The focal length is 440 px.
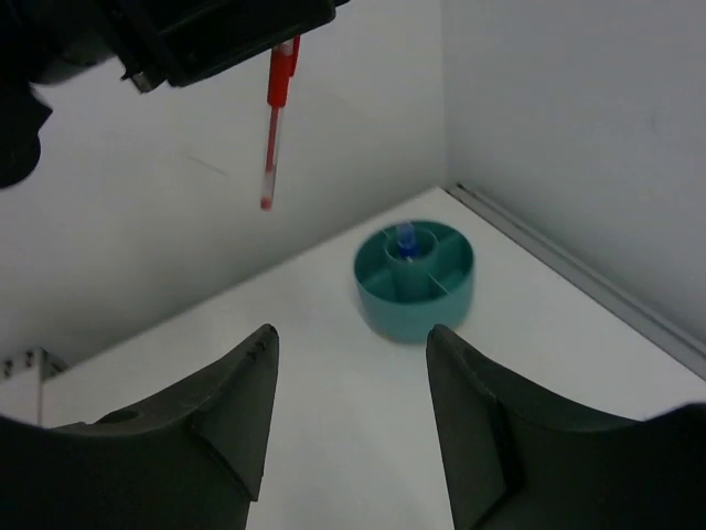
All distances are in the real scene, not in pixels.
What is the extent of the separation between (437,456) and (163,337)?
42.4 centimetres

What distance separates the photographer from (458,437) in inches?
4.15

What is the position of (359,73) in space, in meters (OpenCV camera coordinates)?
(0.001, -0.304, 0.674)

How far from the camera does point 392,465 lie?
0.45m

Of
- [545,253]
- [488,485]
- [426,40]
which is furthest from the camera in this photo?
[426,40]

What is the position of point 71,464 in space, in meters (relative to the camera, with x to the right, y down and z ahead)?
(-0.031, 0.021, 0.046)

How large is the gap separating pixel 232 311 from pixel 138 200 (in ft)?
0.69

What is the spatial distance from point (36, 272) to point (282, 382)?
393 mm

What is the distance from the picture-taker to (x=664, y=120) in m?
0.46

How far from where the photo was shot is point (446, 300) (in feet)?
1.59

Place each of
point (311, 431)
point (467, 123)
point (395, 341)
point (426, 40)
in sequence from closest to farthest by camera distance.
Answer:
point (311, 431), point (395, 341), point (426, 40), point (467, 123)

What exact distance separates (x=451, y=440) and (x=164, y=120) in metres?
0.60

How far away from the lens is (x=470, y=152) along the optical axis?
2.565 ft

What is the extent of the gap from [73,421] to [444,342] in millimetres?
615

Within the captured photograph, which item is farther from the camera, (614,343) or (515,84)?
(515,84)

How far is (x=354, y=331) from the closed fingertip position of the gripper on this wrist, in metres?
0.44

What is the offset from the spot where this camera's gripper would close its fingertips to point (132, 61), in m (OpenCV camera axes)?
(-0.102, -0.118, 0.049)

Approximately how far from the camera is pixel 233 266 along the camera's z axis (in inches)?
30.17

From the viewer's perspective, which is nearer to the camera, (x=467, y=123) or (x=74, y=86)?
(x=74, y=86)

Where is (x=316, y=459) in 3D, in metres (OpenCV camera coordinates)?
(-0.046, 0.209, 0.472)

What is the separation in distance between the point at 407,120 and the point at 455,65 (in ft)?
0.39

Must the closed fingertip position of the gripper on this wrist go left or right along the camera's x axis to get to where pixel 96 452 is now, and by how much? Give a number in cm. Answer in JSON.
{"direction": "left", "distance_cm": 2.6}

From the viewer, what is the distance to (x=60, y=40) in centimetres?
21.6

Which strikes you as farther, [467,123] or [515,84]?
[467,123]

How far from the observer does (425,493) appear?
0.43 metres

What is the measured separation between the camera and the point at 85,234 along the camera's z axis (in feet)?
2.01

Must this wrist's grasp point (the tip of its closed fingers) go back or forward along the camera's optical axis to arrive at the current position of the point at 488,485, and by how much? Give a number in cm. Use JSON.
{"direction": "back", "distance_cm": 6.6}
